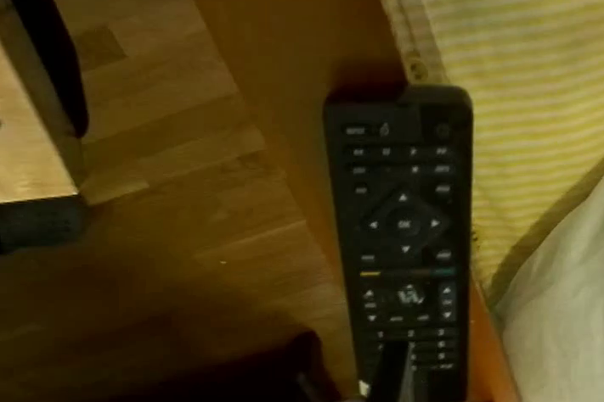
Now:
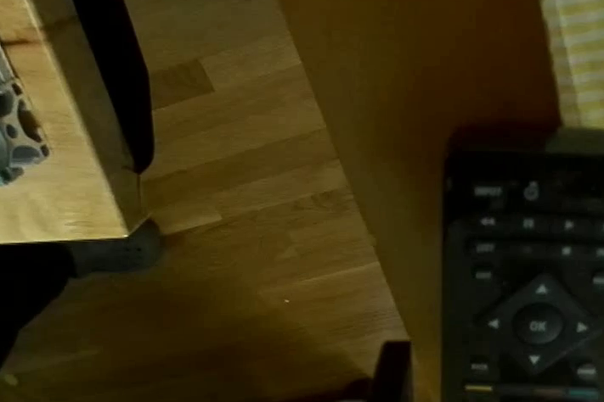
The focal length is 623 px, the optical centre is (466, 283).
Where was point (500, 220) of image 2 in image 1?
[367, 150]
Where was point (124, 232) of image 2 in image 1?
[74, 190]
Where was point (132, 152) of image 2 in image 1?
[71, 120]
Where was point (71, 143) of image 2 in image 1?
[20, 115]
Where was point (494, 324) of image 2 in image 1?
[374, 225]
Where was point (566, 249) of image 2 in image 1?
[414, 168]
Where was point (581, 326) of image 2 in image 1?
[434, 222]
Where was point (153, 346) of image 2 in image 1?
[90, 318]
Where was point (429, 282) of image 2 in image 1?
[329, 204]
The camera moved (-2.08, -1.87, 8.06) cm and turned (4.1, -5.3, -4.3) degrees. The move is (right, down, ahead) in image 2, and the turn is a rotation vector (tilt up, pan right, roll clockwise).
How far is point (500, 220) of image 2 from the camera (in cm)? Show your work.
Match in image 1: (367, 150)
Lens distortion: small
Without the rotation = (367, 150) rotated by (-4.1, 5.3, 4.3) degrees = (435, 192)
Disparity in x = 435 - 500 = -65 px
Pixels from centre = 435 - 466 = -31 px
Depth = (focal length · move right - pixels from centre · move ahead) / disparity = (623 · (-2.08) - (-31) · 8.06) / (-65) = (-1295.84 - (-249.86)) / (-65) = -1045.98 / (-65) = 16.1 cm
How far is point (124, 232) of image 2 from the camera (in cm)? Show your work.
Match in image 1: (74, 190)
Lens distortion: small
Without the rotation = (74, 190) rotated by (-4.1, 5.3, 4.3) degrees = (159, 213)
Disparity in x = 159 - 124 = 35 px
Pixels from centre = 159 - 466 = -307 px
Depth = (focal length · move right - pixels from centre · move ahead) / disparity = (623 · (-2.08) - (-307) · 8.06) / 35 = (-1295.84 - (-2474.42)) / 35 = 1178.58 / 35 = 33.7 cm
